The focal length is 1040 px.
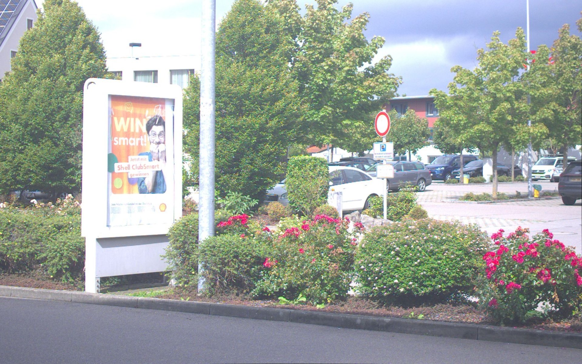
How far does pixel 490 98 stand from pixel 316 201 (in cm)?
1500

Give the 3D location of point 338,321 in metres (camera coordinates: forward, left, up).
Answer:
(10.08, -0.48, -1.38)

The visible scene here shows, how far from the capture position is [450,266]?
10.2 metres

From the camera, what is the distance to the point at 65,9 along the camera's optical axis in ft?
110

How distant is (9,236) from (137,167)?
6.76ft

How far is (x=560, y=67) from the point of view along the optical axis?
1558 inches

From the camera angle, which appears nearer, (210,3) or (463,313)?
(463,313)

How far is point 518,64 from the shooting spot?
38259 mm

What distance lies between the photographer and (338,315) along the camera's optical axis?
1032cm

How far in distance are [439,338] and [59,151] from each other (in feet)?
79.5

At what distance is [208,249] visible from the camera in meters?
11.7

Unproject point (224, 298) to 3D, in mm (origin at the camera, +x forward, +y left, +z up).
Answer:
(11630, 728, -1330)

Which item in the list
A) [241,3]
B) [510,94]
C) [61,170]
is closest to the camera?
[241,3]

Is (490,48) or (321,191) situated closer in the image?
(321,191)

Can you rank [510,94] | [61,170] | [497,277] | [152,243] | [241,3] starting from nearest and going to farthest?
[497,277] → [152,243] → [241,3] → [61,170] → [510,94]

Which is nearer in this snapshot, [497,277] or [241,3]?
[497,277]

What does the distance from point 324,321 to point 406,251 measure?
1.07 meters

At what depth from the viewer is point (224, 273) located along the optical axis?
37.9 feet

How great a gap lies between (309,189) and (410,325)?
1518cm

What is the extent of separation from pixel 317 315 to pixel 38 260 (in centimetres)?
505

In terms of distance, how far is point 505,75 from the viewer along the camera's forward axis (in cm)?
3773

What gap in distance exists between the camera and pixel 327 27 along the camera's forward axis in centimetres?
3063

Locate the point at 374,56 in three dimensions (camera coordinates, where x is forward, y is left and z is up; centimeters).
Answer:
(3119, -256, 362)
